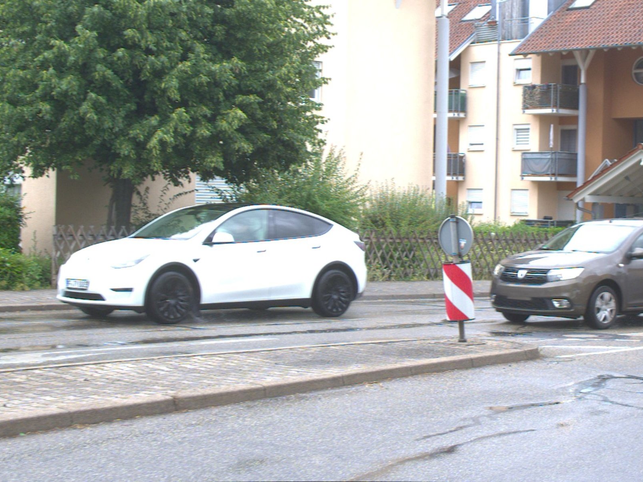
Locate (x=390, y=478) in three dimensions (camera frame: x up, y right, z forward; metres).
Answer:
(-1.33, 0.39, 7.74)

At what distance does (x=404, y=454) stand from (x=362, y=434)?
0.73 metres

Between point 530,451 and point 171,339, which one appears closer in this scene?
point 530,451

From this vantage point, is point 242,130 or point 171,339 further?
point 242,130

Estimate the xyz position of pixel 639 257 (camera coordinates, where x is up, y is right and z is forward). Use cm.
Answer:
(-22, 433, 1876)

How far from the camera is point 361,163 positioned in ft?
114

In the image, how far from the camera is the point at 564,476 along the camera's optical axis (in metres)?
8.07

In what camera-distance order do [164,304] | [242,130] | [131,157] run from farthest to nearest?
1. [131,157]
2. [242,130]
3. [164,304]

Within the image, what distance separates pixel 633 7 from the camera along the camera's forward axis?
56245 millimetres

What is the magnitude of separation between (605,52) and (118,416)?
4681cm

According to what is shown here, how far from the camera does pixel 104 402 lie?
9.87 m

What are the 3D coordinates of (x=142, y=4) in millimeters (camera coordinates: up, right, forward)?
(3825, -2916, 22389)

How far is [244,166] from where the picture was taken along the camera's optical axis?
85.6 ft

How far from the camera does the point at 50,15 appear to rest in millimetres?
23124

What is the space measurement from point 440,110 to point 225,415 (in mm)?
27369

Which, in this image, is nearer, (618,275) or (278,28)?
(618,275)

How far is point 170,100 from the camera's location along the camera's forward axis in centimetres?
2318

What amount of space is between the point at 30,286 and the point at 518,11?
134 ft

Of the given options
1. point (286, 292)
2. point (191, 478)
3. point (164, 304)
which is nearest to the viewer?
point (191, 478)

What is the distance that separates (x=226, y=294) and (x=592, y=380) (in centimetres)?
665

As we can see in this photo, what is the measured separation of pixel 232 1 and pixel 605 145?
35.2m

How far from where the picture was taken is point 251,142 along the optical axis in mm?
23393

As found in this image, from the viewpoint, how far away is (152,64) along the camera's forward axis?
23.1 metres
